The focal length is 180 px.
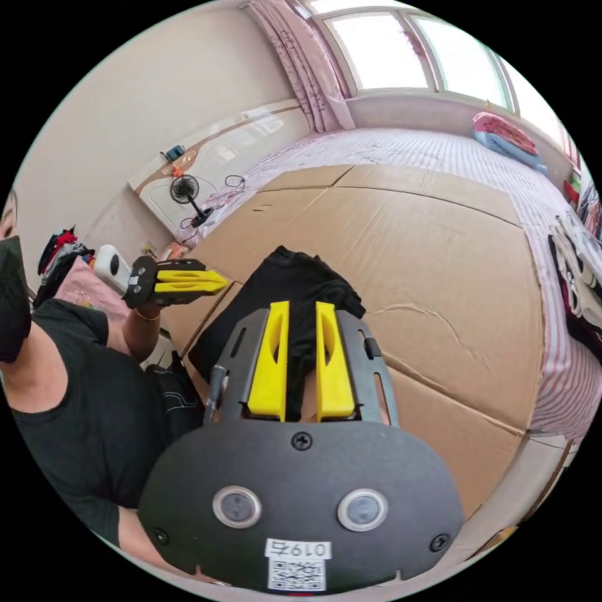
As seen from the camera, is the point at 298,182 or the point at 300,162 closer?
the point at 298,182

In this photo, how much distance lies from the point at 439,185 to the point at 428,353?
28.95 inches

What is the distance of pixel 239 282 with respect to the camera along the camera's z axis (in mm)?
574

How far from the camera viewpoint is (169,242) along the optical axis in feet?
4.866

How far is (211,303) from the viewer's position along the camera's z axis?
0.585m

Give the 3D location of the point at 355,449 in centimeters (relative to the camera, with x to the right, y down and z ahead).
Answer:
(1.6, 4.4, 4.1)

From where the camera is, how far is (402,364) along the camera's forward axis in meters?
0.278

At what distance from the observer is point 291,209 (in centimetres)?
74.8

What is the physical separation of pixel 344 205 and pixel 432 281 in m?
0.460

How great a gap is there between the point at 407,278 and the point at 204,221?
145.5 centimetres

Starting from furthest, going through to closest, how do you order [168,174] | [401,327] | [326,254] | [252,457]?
[168,174] → [326,254] → [401,327] → [252,457]

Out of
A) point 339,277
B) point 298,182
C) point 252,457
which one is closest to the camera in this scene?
point 252,457

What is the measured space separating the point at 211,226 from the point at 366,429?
1.369 metres

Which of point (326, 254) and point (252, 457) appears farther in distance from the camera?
point (326, 254)

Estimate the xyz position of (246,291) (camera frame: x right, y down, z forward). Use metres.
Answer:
(-0.161, -0.040, 0.485)

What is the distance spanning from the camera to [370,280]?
0.396 m

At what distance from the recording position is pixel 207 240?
0.938 m

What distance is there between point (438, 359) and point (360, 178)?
2.844ft

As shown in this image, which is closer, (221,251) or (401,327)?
(401,327)

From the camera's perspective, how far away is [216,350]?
0.369 m

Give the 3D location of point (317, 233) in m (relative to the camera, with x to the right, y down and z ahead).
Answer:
(0.051, -0.244, 0.569)

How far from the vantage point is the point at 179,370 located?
489 millimetres

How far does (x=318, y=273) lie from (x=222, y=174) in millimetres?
1973
